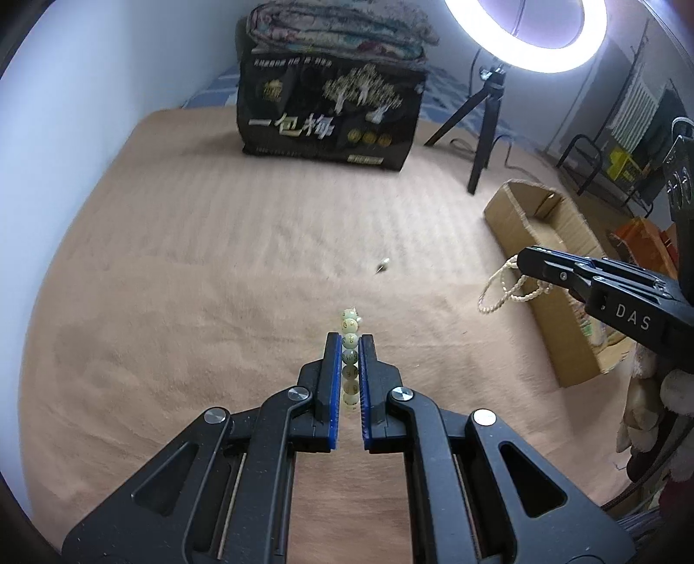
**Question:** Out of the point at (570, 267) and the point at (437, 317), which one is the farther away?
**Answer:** Farther: the point at (437, 317)

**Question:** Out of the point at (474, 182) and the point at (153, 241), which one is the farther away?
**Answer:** Farther: the point at (474, 182)

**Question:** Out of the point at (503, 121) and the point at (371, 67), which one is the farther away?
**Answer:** Farther: the point at (503, 121)

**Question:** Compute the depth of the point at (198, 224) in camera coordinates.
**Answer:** Depth: 25.2 cm.

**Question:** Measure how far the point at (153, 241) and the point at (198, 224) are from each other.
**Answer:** I get 5.6 cm.

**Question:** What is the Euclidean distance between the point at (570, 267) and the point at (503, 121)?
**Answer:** Estimated: 92.7 cm.

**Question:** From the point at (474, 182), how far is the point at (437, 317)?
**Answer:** Estimated: 25.0 cm.

